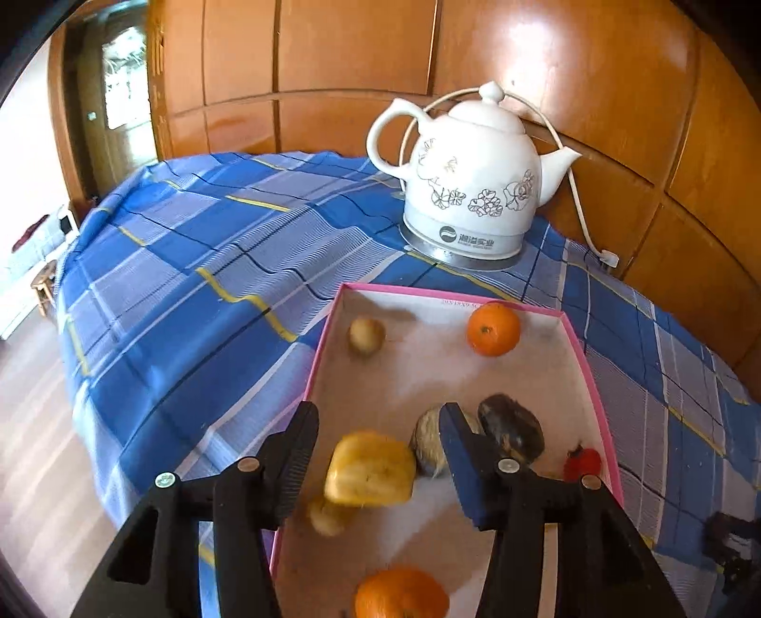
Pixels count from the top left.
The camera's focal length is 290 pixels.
From which side should air be blown at the small red fruit located at (582, 463) to move it toward the photo's middle, right or left?
Right
Which edge should a side-to-side scan start from, left or right, if the small tan fruit located at (326, 515) is meant to come ahead of the dark fruit located at (512, 428)?
Left
If the robot collected items in top-down order as shown in the photo, which of the small brown round fruit located at (365, 335) or the small red fruit located at (582, 463) would be collected later?
The small red fruit
Which should a helper touch first if told to work through the objects from right to left in this photo, the small red fruit located at (582, 463) or the small tan fruit located at (326, 515)?
The small red fruit
Suppose you list the objects from nearest to farthest relative to the camera. Is the small orange located at (491, 328) listed earlier than the small tan fruit located at (326, 515)?
No
Would it be wrong to deny that the small brown round fruit located at (365, 335) is to the left of the small orange located at (491, 328), from the camera's perspective?
Yes
